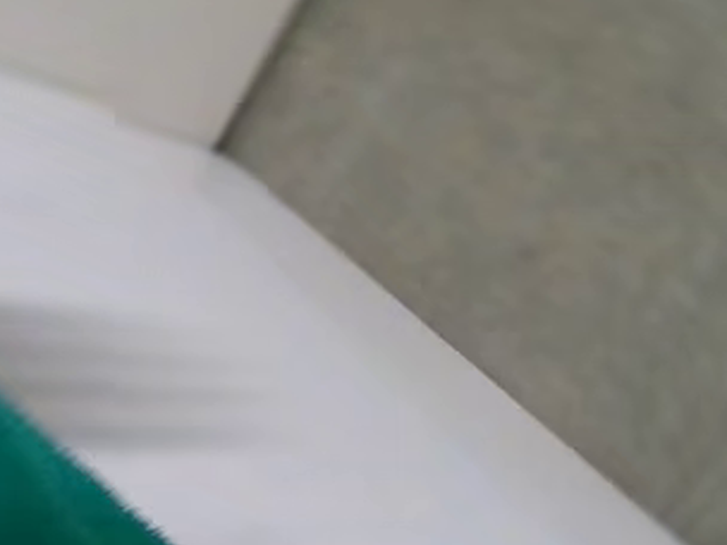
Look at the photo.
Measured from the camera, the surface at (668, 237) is 73 cm away.
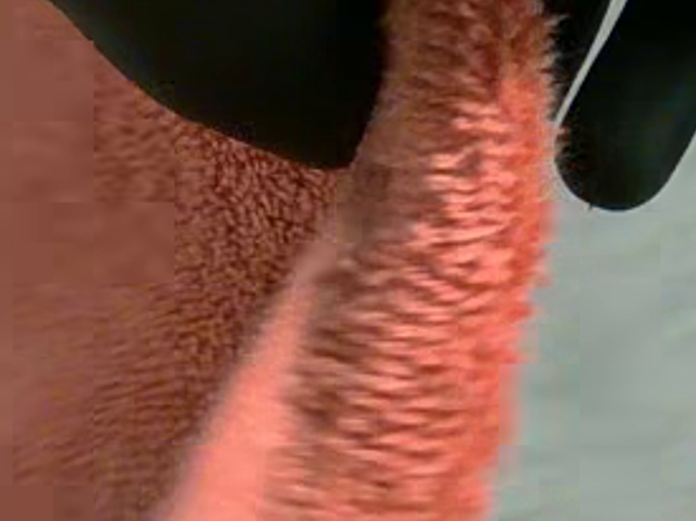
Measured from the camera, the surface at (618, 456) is 56 cm away.
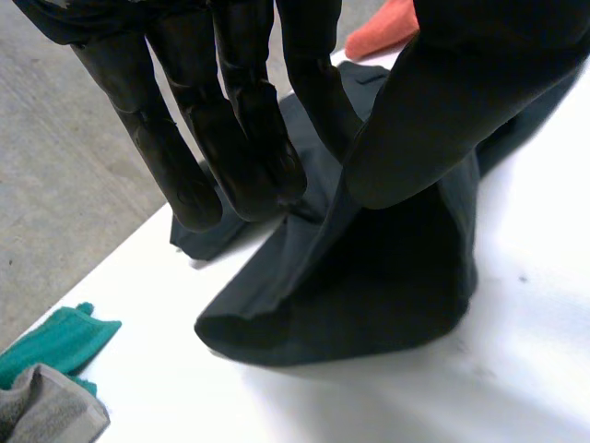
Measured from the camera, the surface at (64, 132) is 63 cm away.
